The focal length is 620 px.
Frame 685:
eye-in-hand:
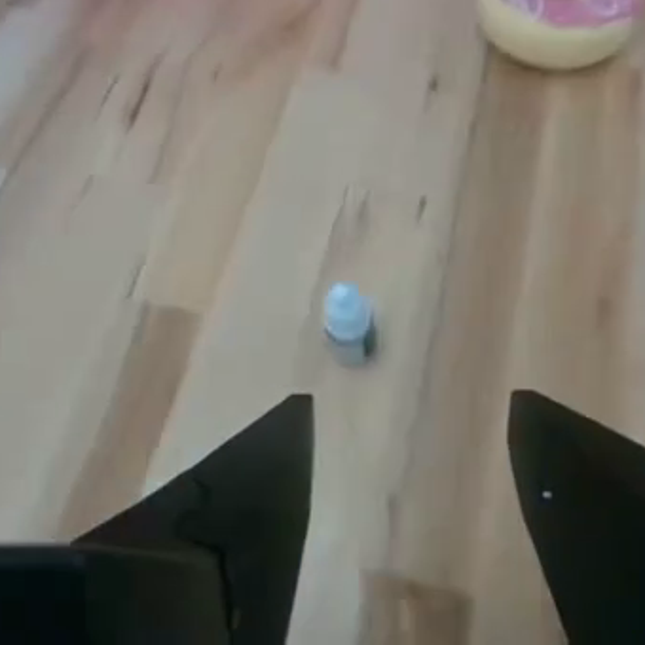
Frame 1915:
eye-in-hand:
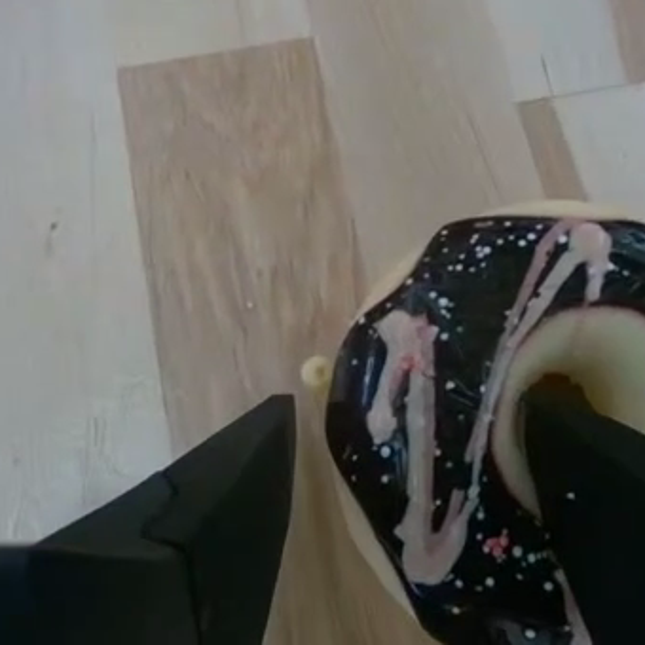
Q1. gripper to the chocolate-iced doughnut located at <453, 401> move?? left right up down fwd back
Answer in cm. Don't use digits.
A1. zero centimetres right, one centimetre up and one centimetre back

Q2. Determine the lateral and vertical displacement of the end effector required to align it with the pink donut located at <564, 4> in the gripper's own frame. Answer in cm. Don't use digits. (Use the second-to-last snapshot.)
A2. nine centimetres right and nine centimetres up

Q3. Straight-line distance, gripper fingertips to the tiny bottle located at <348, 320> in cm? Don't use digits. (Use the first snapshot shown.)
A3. thirteen centimetres

